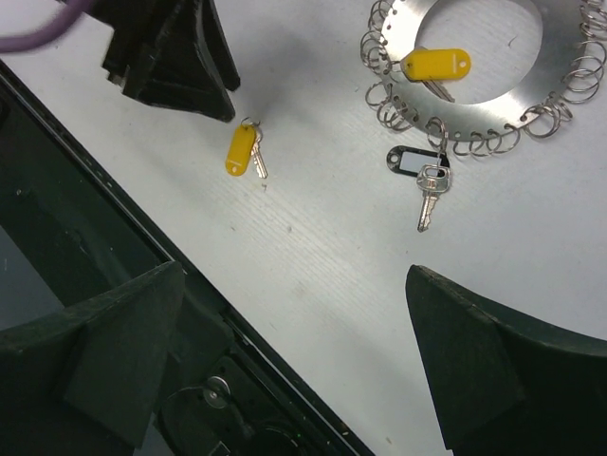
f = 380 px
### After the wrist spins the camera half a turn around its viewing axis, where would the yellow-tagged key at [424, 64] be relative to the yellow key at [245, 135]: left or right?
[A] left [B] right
A

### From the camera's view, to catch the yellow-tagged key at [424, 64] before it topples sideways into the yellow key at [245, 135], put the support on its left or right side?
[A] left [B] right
A

